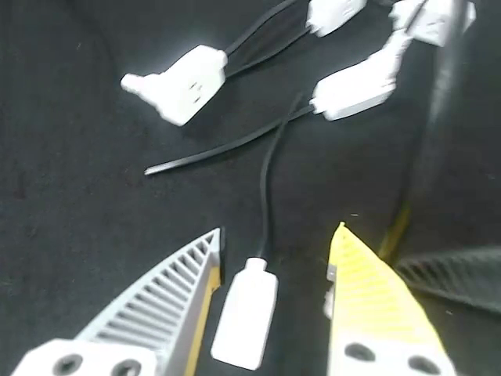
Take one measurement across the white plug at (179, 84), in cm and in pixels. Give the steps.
Physical span ≈ 3.4 cm
Edges: (172, 66), (192, 116)
Span in pixels = sqrt((192 - 172)^2 + (116 - 66)^2) = 54 px
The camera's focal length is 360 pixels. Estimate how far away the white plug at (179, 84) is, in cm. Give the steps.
Depth = focal length * physical span / span in pixels = 360 * 3.4 / 54 = 22.7 cm
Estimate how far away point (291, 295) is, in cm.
21.6
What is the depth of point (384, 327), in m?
0.082
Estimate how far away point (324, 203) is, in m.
0.241
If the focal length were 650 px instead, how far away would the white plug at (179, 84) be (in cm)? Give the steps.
Depth = focal length * physical span / span in pixels = 650 * 3.4 / 54 = 40.9 cm
